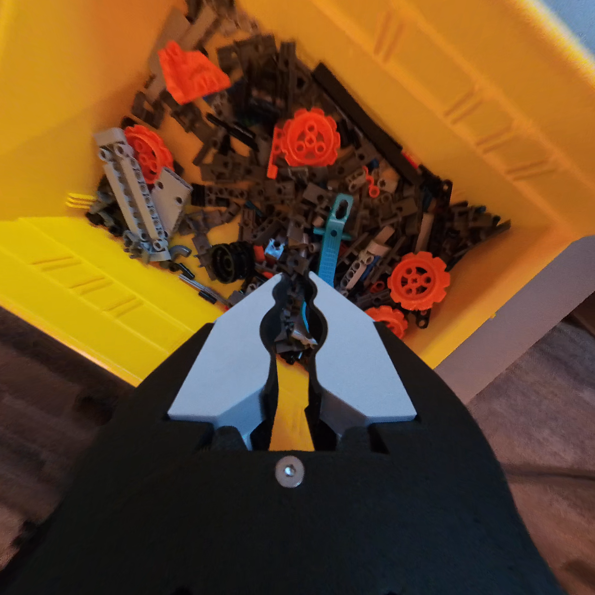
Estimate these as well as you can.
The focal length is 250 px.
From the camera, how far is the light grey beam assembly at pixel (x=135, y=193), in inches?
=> 6.9 in
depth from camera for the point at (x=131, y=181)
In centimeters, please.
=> 17.3 cm
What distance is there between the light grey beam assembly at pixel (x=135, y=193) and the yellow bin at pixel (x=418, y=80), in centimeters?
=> 18.5 cm
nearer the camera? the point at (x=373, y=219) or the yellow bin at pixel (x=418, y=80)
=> the yellow bin at pixel (x=418, y=80)
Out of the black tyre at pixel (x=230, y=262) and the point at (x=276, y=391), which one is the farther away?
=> the black tyre at pixel (x=230, y=262)
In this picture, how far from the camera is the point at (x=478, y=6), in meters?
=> 0.084 m
